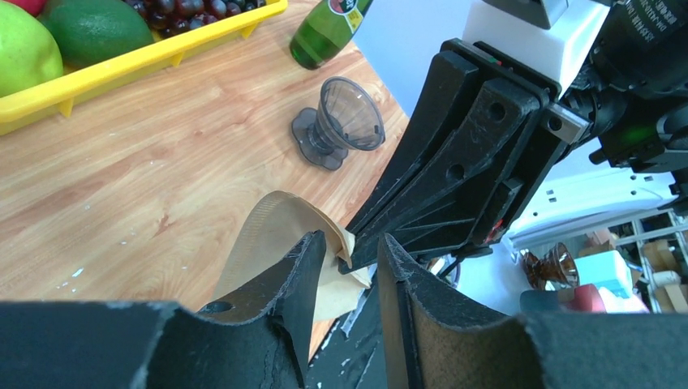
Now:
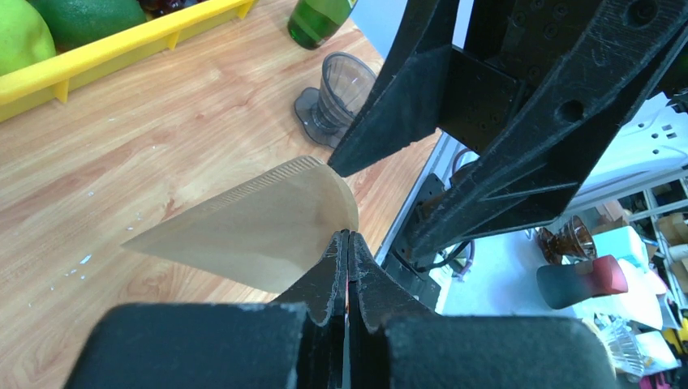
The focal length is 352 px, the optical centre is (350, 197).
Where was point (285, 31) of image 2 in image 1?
[287, 50]
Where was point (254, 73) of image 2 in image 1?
[254, 91]
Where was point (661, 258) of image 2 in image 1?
[645, 284]
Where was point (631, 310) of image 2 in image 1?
hidden
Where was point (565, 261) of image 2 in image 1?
[548, 286]
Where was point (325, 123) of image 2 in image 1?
[321, 144]
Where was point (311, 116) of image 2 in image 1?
[307, 136]
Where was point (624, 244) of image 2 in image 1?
[609, 268]
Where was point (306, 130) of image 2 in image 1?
[301, 149]
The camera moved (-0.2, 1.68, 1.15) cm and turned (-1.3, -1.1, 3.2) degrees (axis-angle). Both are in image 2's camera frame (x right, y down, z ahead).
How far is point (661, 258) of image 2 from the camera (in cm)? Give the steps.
In image 1: (645, 284)
Lens distortion: small
Corrected for the turn = (645, 284) rotated by (1.3, 1.1, -3.2) degrees = (659, 260)
Disparity in x = 659 - 661 = -2 px, too small to triangulate
Depth: about 377.7 cm
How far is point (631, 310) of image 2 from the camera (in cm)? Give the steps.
In image 1: hidden, so can't triangulate
Depth: about 67.2 cm
